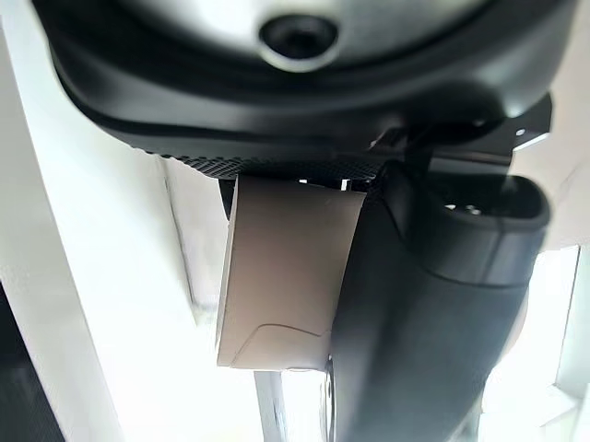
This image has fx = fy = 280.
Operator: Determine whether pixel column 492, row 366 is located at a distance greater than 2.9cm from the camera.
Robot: yes
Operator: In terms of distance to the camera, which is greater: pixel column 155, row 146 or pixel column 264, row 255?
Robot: pixel column 264, row 255
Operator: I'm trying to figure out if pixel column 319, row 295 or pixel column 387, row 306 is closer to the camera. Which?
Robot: pixel column 387, row 306
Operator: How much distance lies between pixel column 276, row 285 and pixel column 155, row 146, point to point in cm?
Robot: 5.0cm
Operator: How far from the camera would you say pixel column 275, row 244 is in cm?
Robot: 8.8cm
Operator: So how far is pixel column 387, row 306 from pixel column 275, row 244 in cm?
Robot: 4.1cm
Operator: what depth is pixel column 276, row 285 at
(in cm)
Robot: 8.7cm
